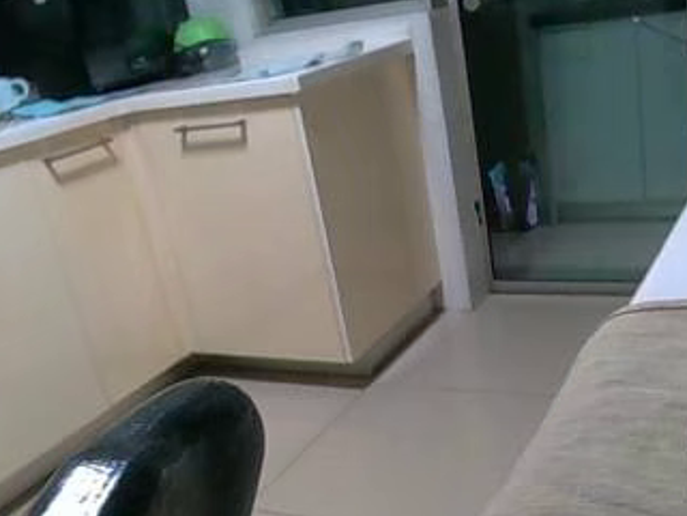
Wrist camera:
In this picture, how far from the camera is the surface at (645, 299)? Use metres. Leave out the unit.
0.414
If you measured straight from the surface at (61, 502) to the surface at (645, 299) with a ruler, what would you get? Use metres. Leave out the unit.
0.385
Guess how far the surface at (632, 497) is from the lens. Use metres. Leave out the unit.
0.263
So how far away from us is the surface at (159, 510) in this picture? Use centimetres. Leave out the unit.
7.3
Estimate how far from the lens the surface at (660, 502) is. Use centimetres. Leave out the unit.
25.8
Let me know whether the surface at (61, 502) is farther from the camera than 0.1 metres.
No
